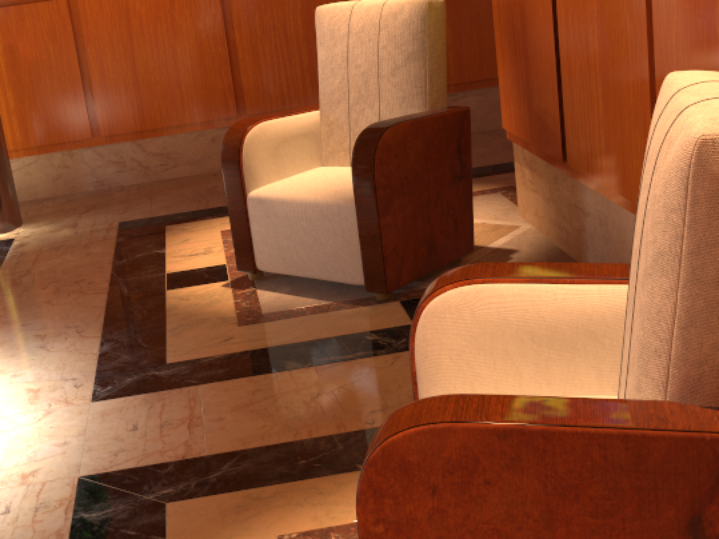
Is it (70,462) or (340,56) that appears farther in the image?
(340,56)

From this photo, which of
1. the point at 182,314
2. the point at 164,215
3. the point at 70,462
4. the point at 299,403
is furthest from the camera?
the point at 164,215

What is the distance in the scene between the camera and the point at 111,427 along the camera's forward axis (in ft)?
10.8

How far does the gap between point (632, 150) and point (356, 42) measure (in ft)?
4.27

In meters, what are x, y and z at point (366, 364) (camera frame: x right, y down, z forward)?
(0.02, 0.28, 3.53)

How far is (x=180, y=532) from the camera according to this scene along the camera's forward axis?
8.75 ft

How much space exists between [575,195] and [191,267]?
5.15 feet

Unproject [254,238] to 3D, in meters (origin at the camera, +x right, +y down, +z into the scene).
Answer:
(-0.39, -0.12, 4.36)

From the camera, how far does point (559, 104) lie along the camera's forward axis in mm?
4158

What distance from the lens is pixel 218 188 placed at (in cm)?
611

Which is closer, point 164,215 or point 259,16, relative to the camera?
point 164,215

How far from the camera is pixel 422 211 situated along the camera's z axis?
410 centimetres

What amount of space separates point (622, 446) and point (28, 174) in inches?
208

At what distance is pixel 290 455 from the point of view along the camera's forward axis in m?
2.99

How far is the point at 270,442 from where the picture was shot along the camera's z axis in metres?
3.08

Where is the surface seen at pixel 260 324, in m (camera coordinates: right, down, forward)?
(-0.33, 0.19, 3.98)

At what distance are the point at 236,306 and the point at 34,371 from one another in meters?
0.77

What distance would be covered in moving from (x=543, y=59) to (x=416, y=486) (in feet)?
8.86

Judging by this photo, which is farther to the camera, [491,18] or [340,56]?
[491,18]

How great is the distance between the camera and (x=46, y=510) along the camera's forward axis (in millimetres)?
2845

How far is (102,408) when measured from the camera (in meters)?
3.42

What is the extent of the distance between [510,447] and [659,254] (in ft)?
1.13

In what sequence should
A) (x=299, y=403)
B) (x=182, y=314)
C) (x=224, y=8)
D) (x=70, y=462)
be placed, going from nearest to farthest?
(x=70, y=462)
(x=299, y=403)
(x=182, y=314)
(x=224, y=8)
